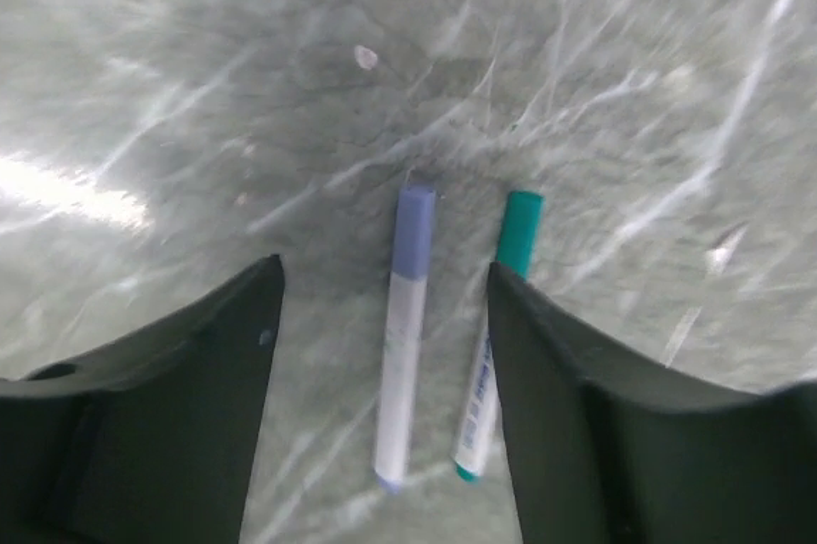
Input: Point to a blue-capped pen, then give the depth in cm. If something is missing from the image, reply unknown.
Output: (406, 339), 20.4 cm
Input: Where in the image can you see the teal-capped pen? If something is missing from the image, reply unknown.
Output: (478, 414)
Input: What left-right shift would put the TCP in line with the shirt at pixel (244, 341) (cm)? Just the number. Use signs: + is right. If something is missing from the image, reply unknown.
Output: unknown
